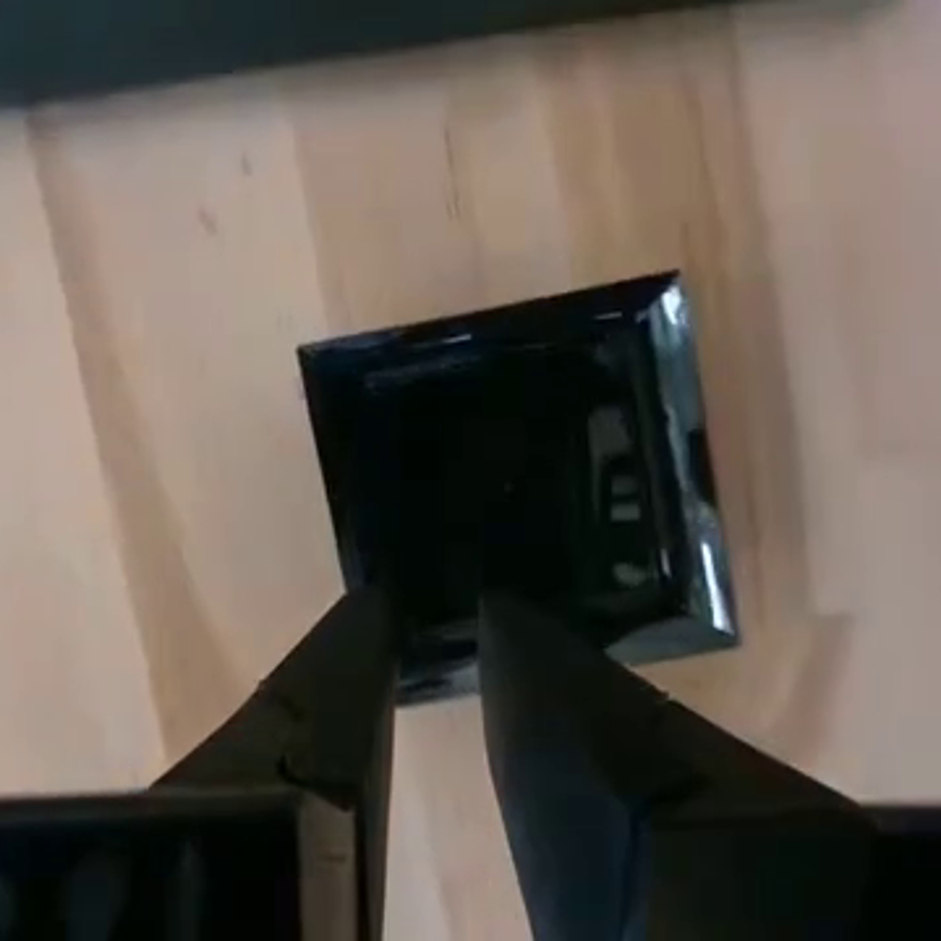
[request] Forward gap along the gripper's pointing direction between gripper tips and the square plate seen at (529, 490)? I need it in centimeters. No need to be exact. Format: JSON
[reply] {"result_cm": 4}
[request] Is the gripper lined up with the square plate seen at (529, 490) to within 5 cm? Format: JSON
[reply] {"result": true}
